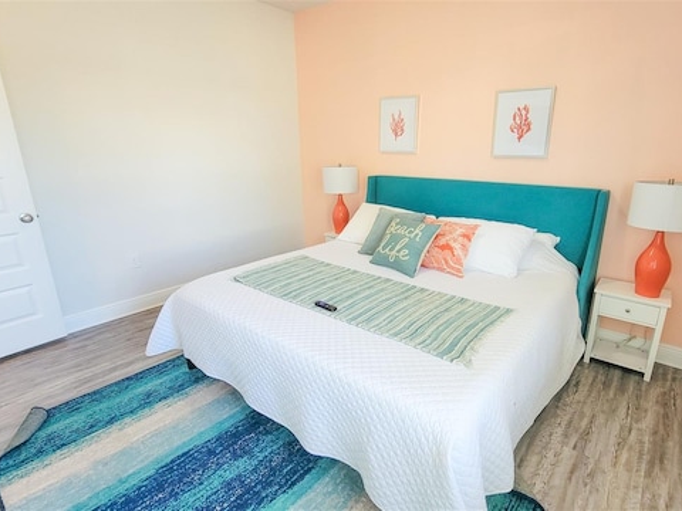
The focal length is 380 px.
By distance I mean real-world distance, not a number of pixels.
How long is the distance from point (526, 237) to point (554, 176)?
537 millimetres

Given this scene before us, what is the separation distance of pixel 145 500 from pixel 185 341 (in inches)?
32.3

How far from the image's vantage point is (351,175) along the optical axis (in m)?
3.52

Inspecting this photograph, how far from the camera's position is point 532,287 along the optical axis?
6.83ft

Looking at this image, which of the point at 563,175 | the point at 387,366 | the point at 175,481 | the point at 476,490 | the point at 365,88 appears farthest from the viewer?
the point at 365,88

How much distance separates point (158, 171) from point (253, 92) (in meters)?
1.17

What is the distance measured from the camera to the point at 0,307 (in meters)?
2.63

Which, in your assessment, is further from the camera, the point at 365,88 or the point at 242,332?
the point at 365,88

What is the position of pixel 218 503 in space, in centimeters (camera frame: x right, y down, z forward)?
(-48, 99, 157)

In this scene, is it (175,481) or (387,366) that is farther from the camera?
(175,481)

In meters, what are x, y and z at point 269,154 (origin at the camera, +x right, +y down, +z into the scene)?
(-0.71, -1.04, 3.97)

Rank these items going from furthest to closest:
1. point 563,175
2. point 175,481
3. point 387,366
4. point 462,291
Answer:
point 563,175
point 462,291
point 175,481
point 387,366

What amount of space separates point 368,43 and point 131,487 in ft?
11.4

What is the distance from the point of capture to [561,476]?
1.56 m

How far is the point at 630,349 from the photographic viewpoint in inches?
92.8

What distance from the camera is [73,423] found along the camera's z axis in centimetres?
207

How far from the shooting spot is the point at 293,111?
407 centimetres

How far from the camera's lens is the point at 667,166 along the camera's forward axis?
6.90 feet

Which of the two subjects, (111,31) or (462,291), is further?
(111,31)

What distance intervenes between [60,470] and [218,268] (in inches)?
86.7

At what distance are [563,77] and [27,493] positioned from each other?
3.54 m

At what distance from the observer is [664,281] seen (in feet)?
6.76

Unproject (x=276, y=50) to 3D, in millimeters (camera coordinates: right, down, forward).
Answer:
(-614, -2005, 3788)
